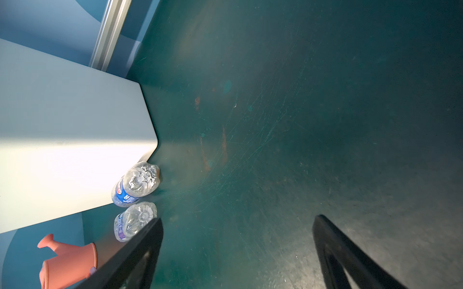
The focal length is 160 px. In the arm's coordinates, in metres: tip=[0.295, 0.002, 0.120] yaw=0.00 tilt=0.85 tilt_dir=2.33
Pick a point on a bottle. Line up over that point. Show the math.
Bottle: at (140, 181)
Where the gripper would land: (290, 190)
Error right in the picture ≈ -0.264 m
Error up in the picture ≈ -0.008 m (measured parallel to the ground, though from here the point appears above the landing spot)
Picture right, in the arm's axes = (cos(yaw), sin(yaw)) = (cos(0.00), sin(0.00)) = (1.000, 0.000)
Picture up, in the arm's axes = (-sin(yaw), cos(yaw)) = (0.000, 1.000)
Move = error right * picture right + error up * picture up = -0.264 * (1.000, 0.000) + (-0.008) * (0.000, 1.000) = (-0.264, -0.008) m
Target = tip + move = (0.295, 0.002) + (-0.264, -0.008) = (0.031, -0.006) m
Length of the move = sqrt((-0.264)^2 + (-0.008)^2) = 0.264 m
Lined up before the move (within 0.02 m)? 0.264 >= 0.02, so no
